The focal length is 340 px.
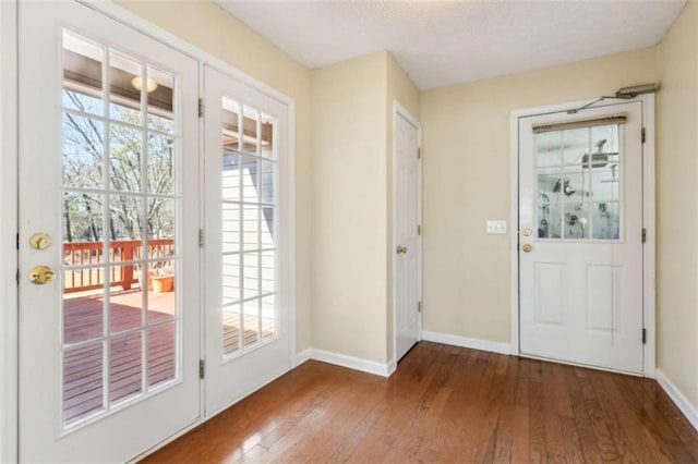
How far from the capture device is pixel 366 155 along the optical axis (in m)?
2.64

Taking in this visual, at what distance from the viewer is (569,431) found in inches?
74.4

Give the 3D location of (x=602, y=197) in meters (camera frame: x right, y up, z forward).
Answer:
(1.97, 0.27, 2.67)

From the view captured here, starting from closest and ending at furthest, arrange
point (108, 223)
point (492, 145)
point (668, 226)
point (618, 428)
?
point (108, 223)
point (618, 428)
point (668, 226)
point (492, 145)

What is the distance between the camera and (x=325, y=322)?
286 centimetres

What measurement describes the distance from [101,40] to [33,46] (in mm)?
278

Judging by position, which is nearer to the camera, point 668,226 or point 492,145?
point 668,226

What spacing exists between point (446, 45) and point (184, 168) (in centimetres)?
200

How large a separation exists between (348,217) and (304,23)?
137 centimetres

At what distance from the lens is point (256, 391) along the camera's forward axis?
2.35 meters

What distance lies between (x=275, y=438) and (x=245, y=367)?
58 cm

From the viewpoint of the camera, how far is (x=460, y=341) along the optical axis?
3197 millimetres

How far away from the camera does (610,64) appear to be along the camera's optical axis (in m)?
2.64

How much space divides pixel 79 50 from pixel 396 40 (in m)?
1.87

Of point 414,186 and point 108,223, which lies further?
point 414,186

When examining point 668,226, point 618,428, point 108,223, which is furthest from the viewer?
point 668,226

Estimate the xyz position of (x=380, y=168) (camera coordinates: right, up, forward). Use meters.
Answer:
(0.23, 0.48, 2.59)

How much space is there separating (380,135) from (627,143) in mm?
1856

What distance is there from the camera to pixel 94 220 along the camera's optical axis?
60.2 inches

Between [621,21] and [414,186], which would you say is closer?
[621,21]

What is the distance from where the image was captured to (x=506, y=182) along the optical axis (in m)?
2.98

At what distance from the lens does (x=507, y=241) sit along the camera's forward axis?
2.99 metres

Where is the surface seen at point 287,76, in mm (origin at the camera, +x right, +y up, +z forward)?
(-473, 1192, 2639)
